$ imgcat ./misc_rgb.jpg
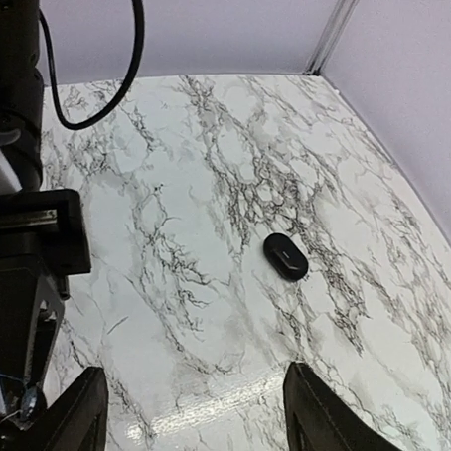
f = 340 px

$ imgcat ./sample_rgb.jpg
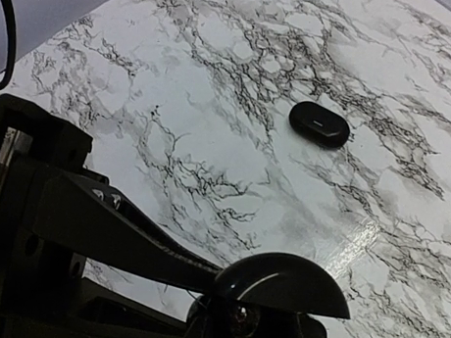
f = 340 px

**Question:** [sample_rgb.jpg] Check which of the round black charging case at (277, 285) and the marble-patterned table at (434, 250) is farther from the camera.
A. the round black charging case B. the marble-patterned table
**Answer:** B. the marble-patterned table

